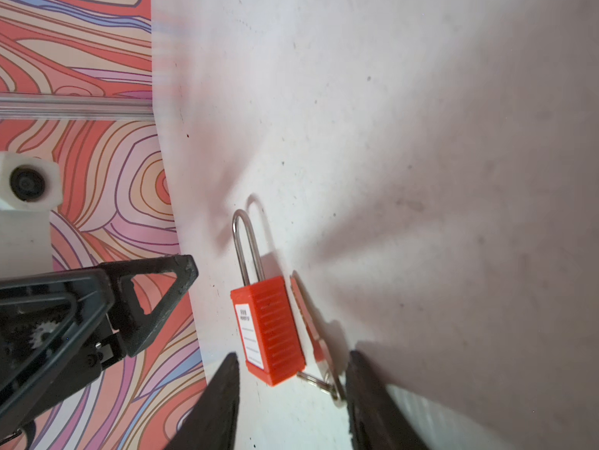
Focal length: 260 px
How far does the arm still need to advance before the fingertips are even with the padlock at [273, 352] in cm? A rough figure will do. Number only.
=> 2
Is the gripper's aim off the padlock by no more than 1 cm?
=> no
